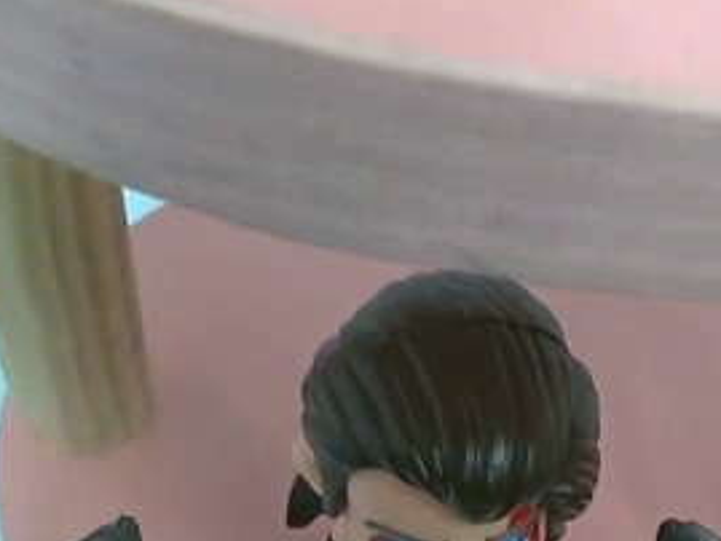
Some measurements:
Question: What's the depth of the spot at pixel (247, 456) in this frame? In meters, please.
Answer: 0.230 m.

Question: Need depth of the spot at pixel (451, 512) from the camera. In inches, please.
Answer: 5.3 in.

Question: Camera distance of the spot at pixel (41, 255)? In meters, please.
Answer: 0.184 m.

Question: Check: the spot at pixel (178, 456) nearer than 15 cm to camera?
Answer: No.

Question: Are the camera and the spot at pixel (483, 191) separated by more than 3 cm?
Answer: Yes.

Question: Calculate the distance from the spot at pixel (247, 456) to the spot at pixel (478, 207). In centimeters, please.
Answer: 17.6 cm.

